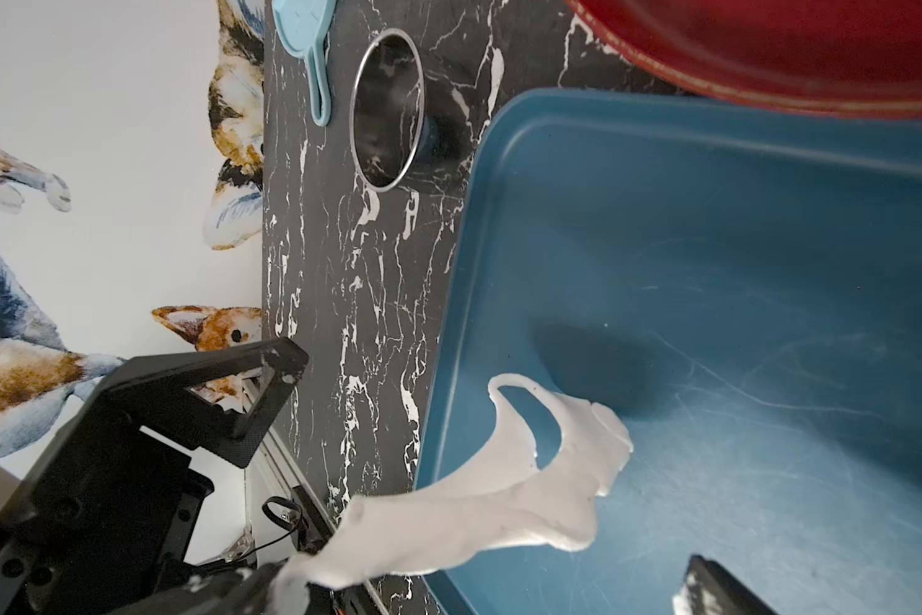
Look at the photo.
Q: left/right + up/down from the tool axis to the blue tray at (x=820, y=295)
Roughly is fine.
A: right by 10 cm / up by 5 cm
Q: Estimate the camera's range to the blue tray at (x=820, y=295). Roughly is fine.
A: 12 cm
